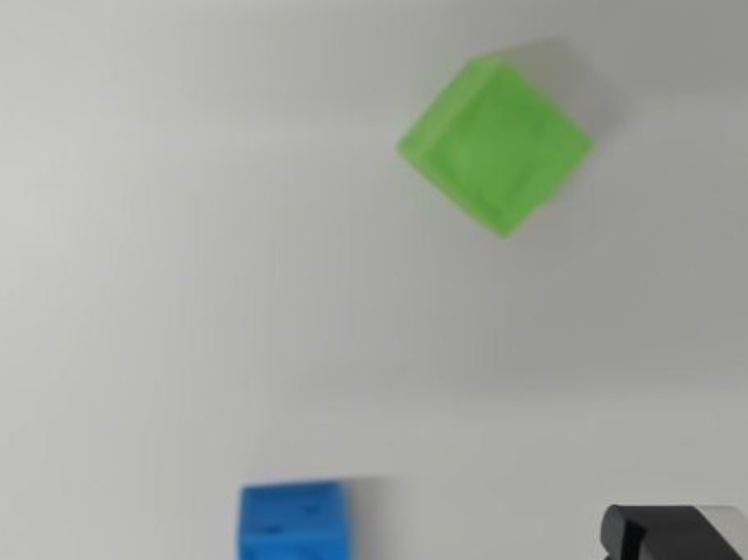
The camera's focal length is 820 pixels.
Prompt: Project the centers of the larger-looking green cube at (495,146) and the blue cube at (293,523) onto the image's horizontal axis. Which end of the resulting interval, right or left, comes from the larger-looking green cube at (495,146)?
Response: right

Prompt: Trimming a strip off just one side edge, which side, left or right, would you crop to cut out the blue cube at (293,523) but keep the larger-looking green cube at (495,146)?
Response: left

